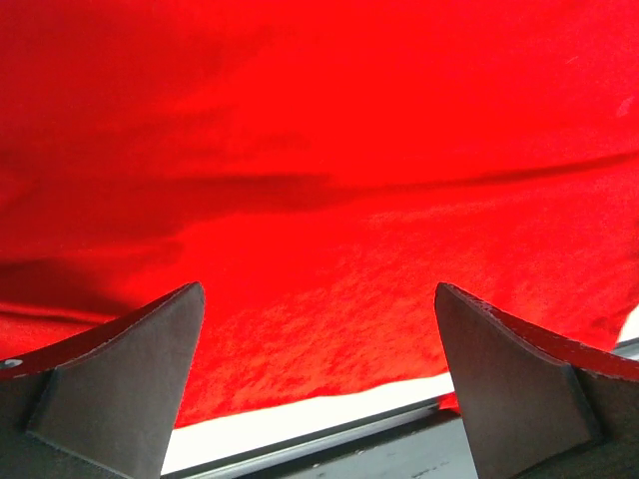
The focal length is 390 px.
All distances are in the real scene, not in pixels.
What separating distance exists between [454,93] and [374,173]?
5.4cm

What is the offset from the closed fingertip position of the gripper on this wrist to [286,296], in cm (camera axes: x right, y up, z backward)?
(-1.3, -1.1, -4.5)

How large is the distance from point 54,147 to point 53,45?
30mm

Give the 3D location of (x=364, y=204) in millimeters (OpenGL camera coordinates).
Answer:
(24, 18, -188)

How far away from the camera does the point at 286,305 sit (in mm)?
196

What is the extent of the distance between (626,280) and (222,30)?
391 mm

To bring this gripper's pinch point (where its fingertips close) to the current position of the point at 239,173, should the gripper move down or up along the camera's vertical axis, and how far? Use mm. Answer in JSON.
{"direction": "up", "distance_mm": 44}

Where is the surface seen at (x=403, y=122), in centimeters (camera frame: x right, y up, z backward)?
(4.1, 5.4, -17.7)

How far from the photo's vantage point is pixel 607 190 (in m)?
0.27

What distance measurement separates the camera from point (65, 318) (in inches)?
5.94

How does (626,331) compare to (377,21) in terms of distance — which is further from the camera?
(626,331)

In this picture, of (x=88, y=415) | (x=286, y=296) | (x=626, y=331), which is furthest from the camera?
(x=626, y=331)

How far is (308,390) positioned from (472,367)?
151 millimetres

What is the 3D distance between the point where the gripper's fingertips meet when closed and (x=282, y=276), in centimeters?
4.2

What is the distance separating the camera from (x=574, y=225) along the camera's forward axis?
27.6cm

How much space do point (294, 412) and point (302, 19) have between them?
0.723ft

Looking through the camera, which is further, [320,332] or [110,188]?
[320,332]

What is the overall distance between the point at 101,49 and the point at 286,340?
151mm

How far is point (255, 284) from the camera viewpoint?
0.603 feet

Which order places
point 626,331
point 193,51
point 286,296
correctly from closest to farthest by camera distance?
1. point 193,51
2. point 286,296
3. point 626,331

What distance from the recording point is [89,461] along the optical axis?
76 mm

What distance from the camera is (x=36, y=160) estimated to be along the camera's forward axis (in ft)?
0.40

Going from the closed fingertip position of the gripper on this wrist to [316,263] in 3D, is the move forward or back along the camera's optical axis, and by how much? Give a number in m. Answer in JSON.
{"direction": "forward", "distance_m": 0.044}

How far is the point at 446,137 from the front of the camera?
19.2cm

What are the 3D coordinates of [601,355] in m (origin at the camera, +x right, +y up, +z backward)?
(0.056, -0.023, -0.074)

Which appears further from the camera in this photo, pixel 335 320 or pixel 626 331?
pixel 626 331

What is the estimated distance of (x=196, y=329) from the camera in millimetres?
139
